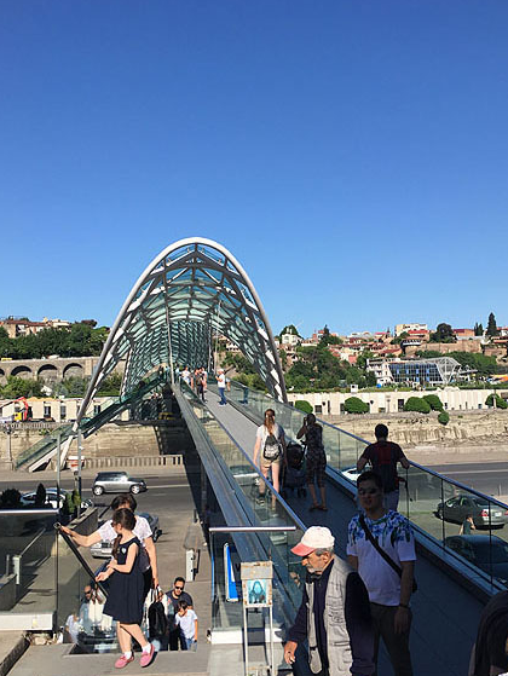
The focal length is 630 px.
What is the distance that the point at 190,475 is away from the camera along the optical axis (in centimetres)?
3545

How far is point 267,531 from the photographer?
5.38 metres

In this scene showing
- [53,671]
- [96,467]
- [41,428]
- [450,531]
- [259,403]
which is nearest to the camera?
[53,671]

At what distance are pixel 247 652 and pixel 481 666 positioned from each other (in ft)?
6.00

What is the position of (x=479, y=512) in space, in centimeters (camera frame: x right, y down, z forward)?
(236, 183, 657)

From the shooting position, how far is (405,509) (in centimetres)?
849

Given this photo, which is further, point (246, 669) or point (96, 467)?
point (96, 467)

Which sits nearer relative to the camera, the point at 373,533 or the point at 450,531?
the point at 373,533

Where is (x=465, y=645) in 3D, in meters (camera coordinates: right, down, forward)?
(1.80, 2.62, 5.35)

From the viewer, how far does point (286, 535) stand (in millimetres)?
5184

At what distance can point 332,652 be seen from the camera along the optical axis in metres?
3.71

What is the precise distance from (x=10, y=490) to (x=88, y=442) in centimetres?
2235

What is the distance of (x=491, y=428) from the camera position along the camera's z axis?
62061 millimetres

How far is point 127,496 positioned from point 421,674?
3.32 m

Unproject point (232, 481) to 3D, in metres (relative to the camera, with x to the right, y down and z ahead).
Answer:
(-0.35, 2.37, 10.37)

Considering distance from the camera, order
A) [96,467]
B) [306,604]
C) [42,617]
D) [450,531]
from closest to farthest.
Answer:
1. [306,604]
2. [42,617]
3. [450,531]
4. [96,467]

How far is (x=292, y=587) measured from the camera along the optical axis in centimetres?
511

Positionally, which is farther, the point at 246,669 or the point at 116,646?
the point at 116,646

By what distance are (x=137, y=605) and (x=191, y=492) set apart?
2532 centimetres

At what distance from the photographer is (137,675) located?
4997mm

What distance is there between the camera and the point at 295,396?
7699 cm

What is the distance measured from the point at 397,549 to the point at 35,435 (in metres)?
49.4

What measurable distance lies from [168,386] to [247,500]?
4862 cm
